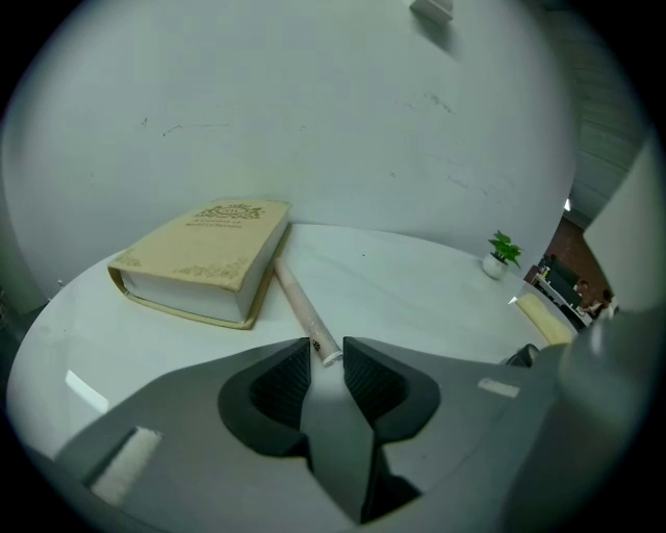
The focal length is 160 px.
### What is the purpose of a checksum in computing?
A checksum is used to detect errors in data that has been stored or transmitted.

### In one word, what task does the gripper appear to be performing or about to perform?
Grasping

### What is the distance between the point at (306, 231) and the tan book at (202, 255), measured point to point?
My estimate is 7.7 inches.

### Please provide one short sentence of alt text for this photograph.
A black two-fingered gripper approaches a slim, pale tube beside a thick book on a glossy white surface.

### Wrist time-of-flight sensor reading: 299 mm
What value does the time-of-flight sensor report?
299 mm

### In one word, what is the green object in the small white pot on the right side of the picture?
Plant

